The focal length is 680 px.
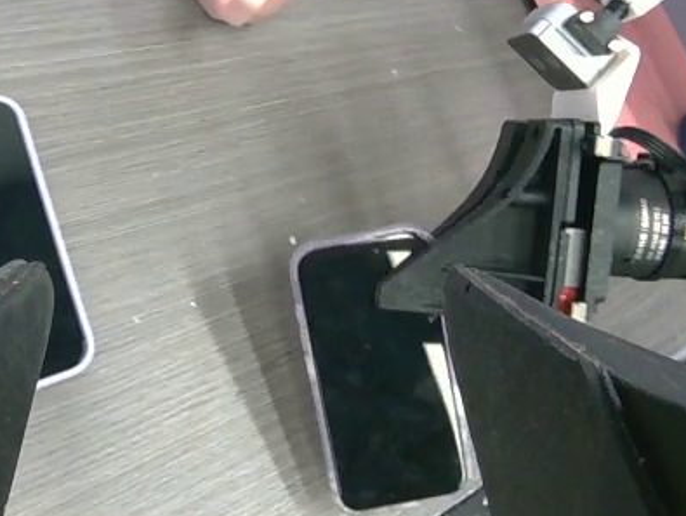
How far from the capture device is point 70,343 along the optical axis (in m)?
0.324

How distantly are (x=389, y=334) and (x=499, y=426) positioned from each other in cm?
24.5

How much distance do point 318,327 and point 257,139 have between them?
13.5 cm

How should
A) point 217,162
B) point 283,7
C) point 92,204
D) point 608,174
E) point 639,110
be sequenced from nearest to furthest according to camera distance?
point 608,174 → point 92,204 → point 217,162 → point 283,7 → point 639,110

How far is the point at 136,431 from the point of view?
0.347m

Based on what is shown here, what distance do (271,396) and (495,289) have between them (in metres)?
0.283

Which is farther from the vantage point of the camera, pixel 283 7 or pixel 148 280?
pixel 283 7

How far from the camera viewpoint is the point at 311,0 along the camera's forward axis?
48.6cm

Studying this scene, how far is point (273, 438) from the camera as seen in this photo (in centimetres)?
39.0

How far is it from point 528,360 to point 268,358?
0.299 m

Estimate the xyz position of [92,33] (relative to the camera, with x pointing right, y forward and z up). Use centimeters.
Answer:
(-14.8, 38.1, 13.3)

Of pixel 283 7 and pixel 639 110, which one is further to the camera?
pixel 639 110

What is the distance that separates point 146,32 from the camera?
1.320 feet

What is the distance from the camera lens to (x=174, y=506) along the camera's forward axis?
1.147 feet

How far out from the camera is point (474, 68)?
0.570m

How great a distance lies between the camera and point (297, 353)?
411 mm

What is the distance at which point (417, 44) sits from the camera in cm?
53.9

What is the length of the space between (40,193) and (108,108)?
2.86 inches

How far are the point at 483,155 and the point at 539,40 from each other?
0.222 metres

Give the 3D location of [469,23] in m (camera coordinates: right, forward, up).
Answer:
(0.107, 0.582, 0.200)

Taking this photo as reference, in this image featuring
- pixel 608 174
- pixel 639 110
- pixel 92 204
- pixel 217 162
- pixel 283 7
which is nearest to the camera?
pixel 608 174

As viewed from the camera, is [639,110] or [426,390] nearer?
[426,390]

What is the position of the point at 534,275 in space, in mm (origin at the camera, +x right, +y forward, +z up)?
(92, 347, -8)
